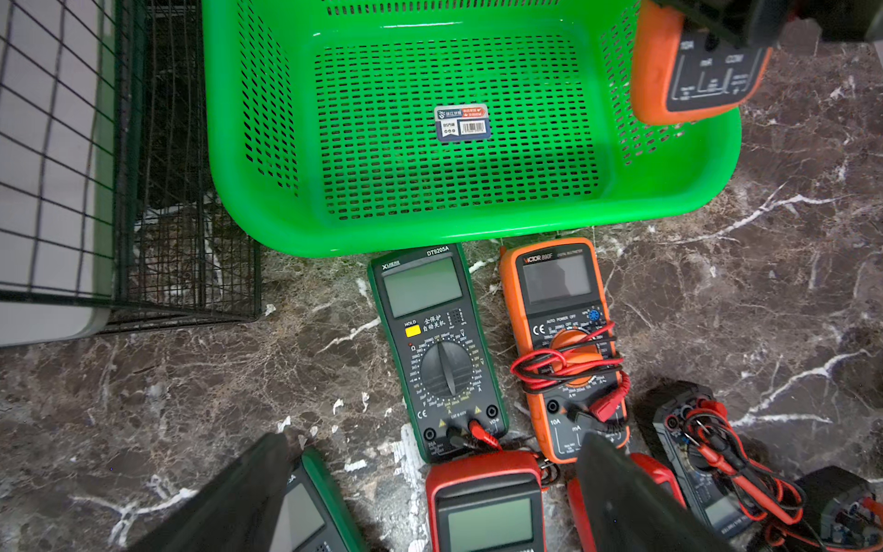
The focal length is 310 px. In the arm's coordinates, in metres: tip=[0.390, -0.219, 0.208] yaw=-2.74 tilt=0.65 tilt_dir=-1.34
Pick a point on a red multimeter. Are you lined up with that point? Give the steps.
Red multimeter: at (483, 491)
Going straight down, the gripper lands at: (405, 375)
Error right in the image ≈ 0.056 m
Error up in the image ≈ -0.074 m
Image right, in the arm's axes = (cos(yaw), sin(yaw)) = (cos(-2.74), sin(-2.74)) = (-0.920, -0.391)
Image up, in the arm's axes = (-sin(yaw), cos(yaw)) = (0.391, -0.920)
Move = error right × image right + error up × image up = 0.056 × (-0.920, -0.391) + (-0.074) × (0.391, -0.920) = (-0.080, 0.046) m
Goal = tip + move = (0.390, -0.219) + (-0.080, 0.046) = (0.310, -0.173) m
Length of the move = √((-0.080)² + 0.046²) = 0.092 m
Lined up (within 0.02 m)? 0.092 ≥ 0.02, so no
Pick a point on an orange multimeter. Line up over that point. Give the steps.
Orange multimeter: at (575, 382)
Going straight down, the gripper lands at: (405, 375)
Error right in the image ≈ 0.138 m
Error up in the image ≈ -0.005 m
Image right, in the arm's axes = (cos(yaw), sin(yaw)) = (cos(-2.74), sin(-2.74)) = (-0.920, -0.391)
Image up, in the arm's axes = (-sin(yaw), cos(yaw)) = (0.391, -0.920)
Move = error right × image right + error up × image up = 0.138 × (-0.920, -0.391) + (-0.005) × (0.391, -0.920) = (-0.129, -0.049) m
Goal = tip + move = (0.390, -0.219) + (-0.129, -0.049) = (0.261, -0.268) m
Length of the move = √((-0.129)² + (-0.049)²) = 0.138 m
Lined up to begin with (within 0.02 m)? 0.138 ≥ 0.02, so no
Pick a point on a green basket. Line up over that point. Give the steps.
Green basket: at (329, 77)
Going straight down, the gripper lands at: (405, 375)
Error right in the image ≈ -0.076 m
Error up in the image ≈ 0.266 m
Image right, in the arm's axes = (cos(yaw), sin(yaw)) = (cos(-2.74), sin(-2.74)) = (-0.920, -0.391)
Image up, in the arm's axes = (-sin(yaw), cos(yaw)) = (0.391, -0.920)
Move = error right × image right + error up × image up = -0.076 × (-0.920, -0.391) + 0.266 × (0.391, -0.920) = (0.174, -0.215) m
Goal = tip + move = (0.390, -0.219) + (0.174, -0.215) = (0.564, -0.434) m
Length of the move = √(0.174² + (-0.215)²) = 0.277 m
Lined up to begin with (within 0.02 m)? 0.277 ≥ 0.02, so no
